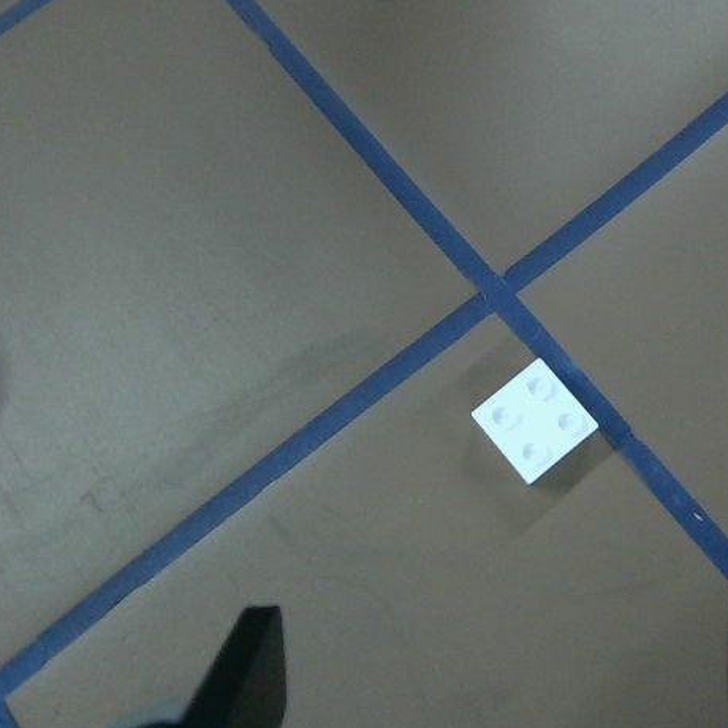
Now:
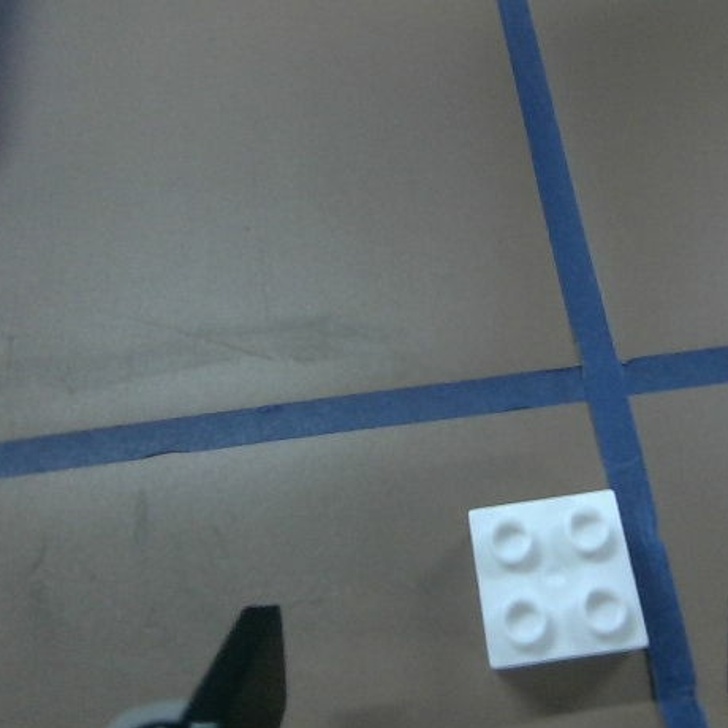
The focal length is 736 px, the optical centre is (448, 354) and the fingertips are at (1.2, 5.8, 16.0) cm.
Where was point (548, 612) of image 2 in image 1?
[542, 441]
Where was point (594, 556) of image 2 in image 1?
[548, 398]
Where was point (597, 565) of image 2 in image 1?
[553, 402]
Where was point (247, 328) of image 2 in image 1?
[263, 382]
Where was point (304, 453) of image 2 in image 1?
[351, 436]
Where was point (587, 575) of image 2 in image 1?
[551, 410]
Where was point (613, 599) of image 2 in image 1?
[570, 413]
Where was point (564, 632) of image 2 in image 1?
[554, 445]
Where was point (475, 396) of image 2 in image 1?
[429, 344]
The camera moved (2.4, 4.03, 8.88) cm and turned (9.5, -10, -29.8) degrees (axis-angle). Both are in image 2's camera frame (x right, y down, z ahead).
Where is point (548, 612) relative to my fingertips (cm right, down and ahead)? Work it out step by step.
Same point in image 1: (542, 441)
Lens distortion: small
With the camera's turn undone = (542, 441) rotated by (-9.5, 10, 29.8) degrees = (584, 641)
Shift in x = 584 - 548 = 36 px
Pixels from centre = 584 - 448 = 136 px
Depth = (focal length · move right - pixels from centre · move ahead) / shift = (736 · 2.4 - 136 · 8.88) / 36 = (1766.4 - 1207.68) / 36 = 558.72 / 36 = 15.5 cm
Right of the camera = (x - centre x) · depth / focal length = (548 - 448) · 15.5 / 736 = 2.1 cm
Down from the camera = (y - centre y) · depth / focal length = (612 - 354) · 15.5 / 736 = 5.4 cm
From the fingertips = (right, down, depth) - fingertips = (2.1, 5.4, 15.5) - (1.2, 5.8, 16.0) = (0.9, -0.4, -0.5) cm
Would closing now pinch that exact spot? yes
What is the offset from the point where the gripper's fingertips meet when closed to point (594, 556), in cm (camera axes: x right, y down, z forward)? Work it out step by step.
Same point in image 1: (548, 398)
Lens distortion: small
With the camera's turn undone = (548, 398) rotated by (-9.5, 10, 29.8) degrees = (612, 603)
Shift in y = 603 - 556 = 47 px
Pixels from centre = 603 - 354 = 249 px
Depth = (focal length · move down - pixels from centre · move ahead) / shift = (736 · 4.03 - 249 · 8.88) / 47 = (2966.08 - 2211.12) / 47 = 754.96 / 47 = 16.1 cm
Right of the camera = (x - centre x) · depth / focal length = (594 - 448) · 16.1 / 736 = 3.2 cm
Down from the camera = (y - centre y) · depth / focal length = (556 - 354) · 16.1 / 736 = 4.4 cm
From the fingertips = (right, down, depth) - fingertips = (3.2, 4.4, 16.1) - (1.2, 5.8, 16.0) = (2.0, -1.4, 0.1) cm
Would closing now pinch that exact spot? maybe
